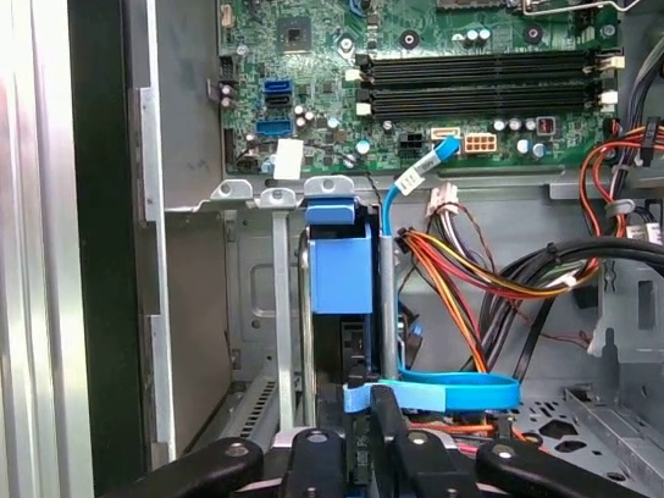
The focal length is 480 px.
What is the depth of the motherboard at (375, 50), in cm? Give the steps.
Actual size ≈ 24.0 cm
Edges: (220, 50), (617, 50)
Size in the image = 617 − 220 = 397 px
Depth = focal length × actual size ÷ size in the image = 480 × 24.0 ÷ 397 = 29.0 cm
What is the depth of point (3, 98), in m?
0.341
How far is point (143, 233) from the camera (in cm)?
16.2
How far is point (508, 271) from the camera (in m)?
0.270
